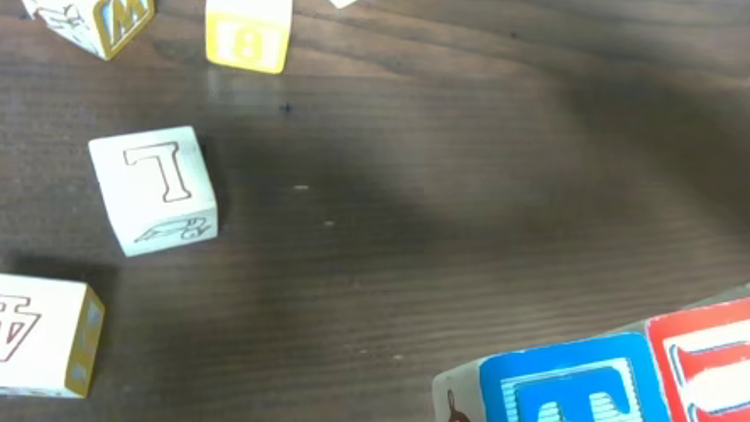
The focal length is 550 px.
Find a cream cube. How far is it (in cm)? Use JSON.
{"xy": [16, 336], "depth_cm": 14.1}
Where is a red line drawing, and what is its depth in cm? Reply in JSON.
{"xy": [159, 152], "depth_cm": 16.8}
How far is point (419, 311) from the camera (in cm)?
21.6
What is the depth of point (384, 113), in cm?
23.7
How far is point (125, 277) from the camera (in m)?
0.182
